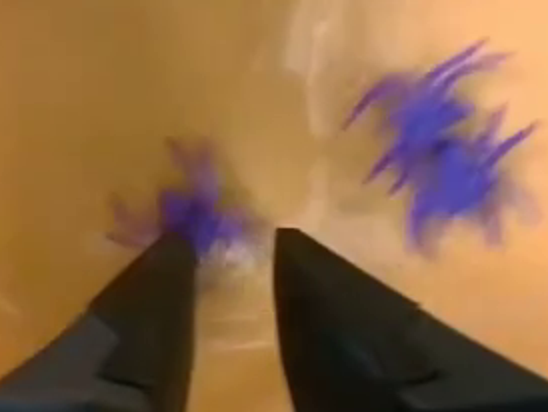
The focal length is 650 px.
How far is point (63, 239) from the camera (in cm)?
13.3
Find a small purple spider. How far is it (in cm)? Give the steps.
Location: (425, 107)
Endpoints: (394, 75), (450, 131)
Size in pixels = √((450 − 394)² + (131 − 75)²) = 79 px
True size ≈ 1.6 cm
Depth = focal length × true size ÷ size in pixels = 650 × 1.6 ÷ 79 = 13.2 cm
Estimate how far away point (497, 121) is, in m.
0.128
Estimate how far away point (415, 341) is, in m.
0.067
